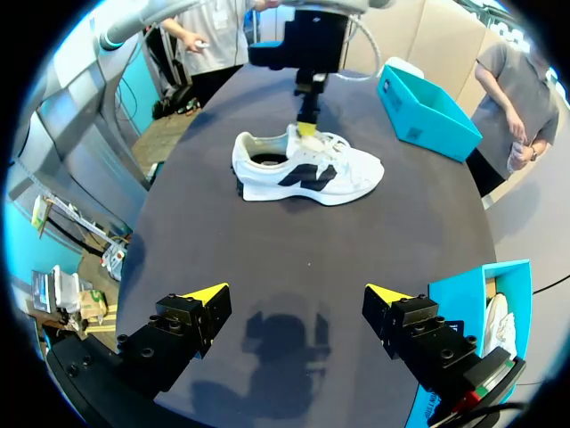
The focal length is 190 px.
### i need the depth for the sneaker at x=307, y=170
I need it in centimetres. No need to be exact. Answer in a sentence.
It's about 30 cm away.

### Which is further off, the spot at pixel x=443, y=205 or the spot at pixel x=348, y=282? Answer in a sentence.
I'd go with the spot at pixel x=443, y=205.

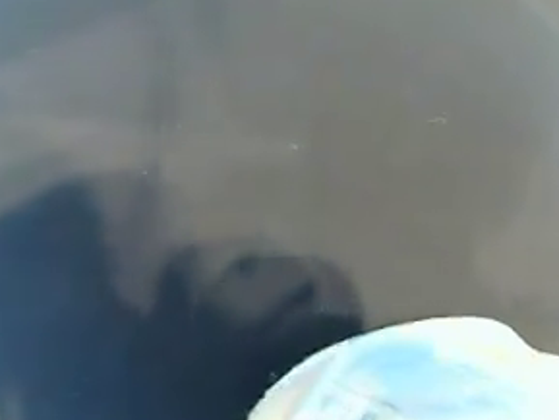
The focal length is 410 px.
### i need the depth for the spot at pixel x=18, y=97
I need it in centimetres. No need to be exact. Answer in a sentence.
It's about 19 cm away.

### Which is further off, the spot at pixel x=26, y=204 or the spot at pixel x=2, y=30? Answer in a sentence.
I'd go with the spot at pixel x=2, y=30.

